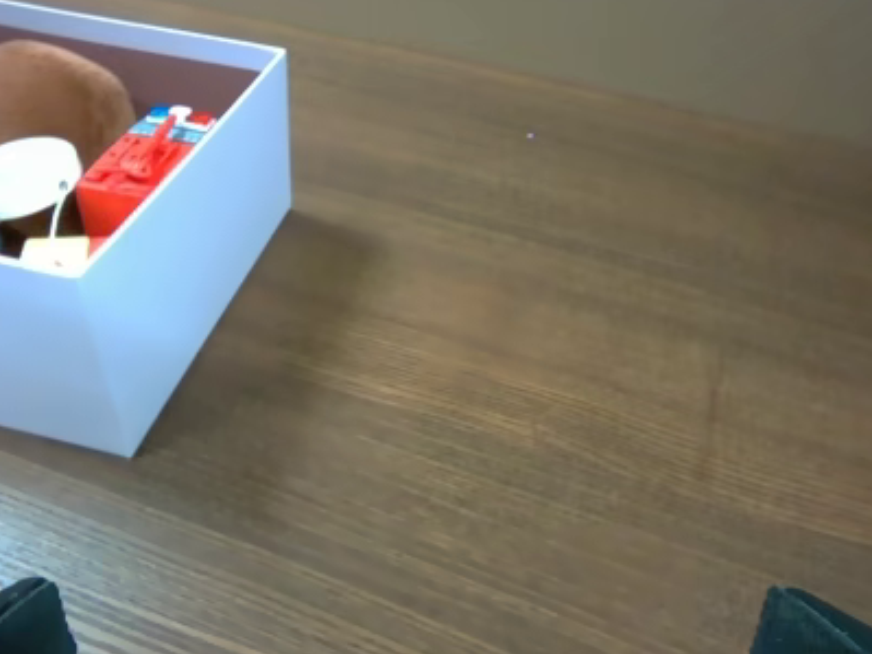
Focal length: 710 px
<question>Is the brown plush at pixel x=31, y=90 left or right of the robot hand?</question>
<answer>Left</answer>
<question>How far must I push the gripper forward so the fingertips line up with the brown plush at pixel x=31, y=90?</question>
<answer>266 mm</answer>
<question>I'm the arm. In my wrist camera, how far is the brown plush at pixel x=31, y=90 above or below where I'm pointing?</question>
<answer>Up by 49 mm</answer>
